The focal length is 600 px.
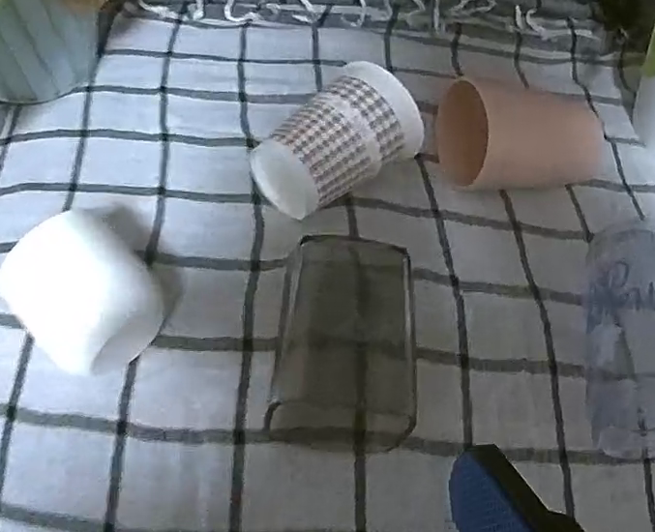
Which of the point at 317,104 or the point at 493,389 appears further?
the point at 317,104

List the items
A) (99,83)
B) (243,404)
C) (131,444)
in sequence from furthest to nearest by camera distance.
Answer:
1. (99,83)
2. (243,404)
3. (131,444)

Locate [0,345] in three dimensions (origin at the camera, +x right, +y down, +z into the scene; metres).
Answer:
(-0.179, 0.044, 0.290)

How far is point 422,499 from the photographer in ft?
0.903

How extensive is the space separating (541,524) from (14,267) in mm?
252

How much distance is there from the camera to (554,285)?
36.4 cm

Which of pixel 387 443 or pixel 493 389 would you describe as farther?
pixel 493 389

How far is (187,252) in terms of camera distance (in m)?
0.343

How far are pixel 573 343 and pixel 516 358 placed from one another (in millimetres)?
43

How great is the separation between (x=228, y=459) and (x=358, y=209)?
0.180m

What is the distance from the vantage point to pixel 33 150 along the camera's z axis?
0.380 m

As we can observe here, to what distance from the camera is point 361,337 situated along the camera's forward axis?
0.322 m

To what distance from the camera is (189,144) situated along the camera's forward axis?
1.300ft

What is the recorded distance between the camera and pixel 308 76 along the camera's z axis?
1.493 ft

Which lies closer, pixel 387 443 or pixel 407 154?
pixel 387 443

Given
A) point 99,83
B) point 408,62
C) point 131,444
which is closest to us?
point 131,444

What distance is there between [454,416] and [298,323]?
0.098 meters

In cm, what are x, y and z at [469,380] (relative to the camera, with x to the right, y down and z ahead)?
(8.0, 6.1, 31.7)

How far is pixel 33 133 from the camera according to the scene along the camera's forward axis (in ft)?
1.279

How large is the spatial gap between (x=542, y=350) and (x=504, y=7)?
1.125ft

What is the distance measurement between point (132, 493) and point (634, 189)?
417mm

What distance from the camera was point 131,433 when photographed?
0.903 feet

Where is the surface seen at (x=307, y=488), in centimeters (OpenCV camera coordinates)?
(-0.7, 10.7, 27.2)
